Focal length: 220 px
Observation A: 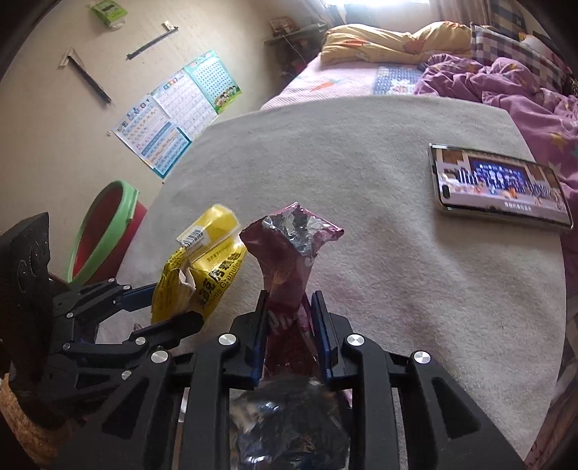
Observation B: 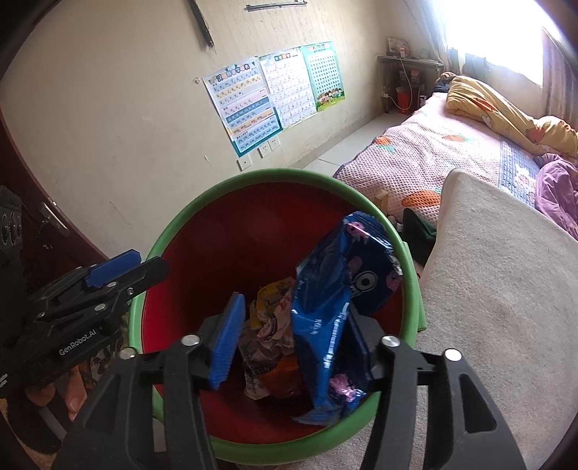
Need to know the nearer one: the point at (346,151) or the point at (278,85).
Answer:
The point at (278,85).
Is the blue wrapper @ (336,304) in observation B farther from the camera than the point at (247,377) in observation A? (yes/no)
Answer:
Yes.
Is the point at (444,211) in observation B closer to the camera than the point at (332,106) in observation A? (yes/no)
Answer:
Yes.
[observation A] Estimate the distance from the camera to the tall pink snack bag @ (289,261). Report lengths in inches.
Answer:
Approximately 3.8 in.
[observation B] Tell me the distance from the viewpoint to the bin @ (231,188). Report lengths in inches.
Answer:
Approximately 8.1 in.
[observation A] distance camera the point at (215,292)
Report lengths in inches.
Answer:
Approximately 5.1 in.
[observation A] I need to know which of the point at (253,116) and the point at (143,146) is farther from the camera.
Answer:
The point at (143,146).
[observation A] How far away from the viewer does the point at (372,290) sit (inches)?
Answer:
Approximately 5.4 in.
